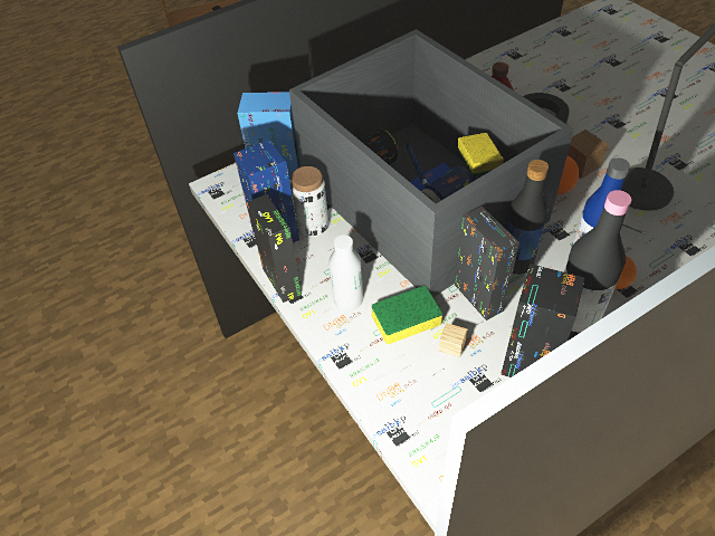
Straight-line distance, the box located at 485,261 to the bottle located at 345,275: 22 cm.
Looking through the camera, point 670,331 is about 80 cm away.
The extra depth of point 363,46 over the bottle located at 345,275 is 55 cm.
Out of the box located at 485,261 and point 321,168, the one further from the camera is point 321,168.
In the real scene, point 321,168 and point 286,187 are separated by 13 cm, point to point.
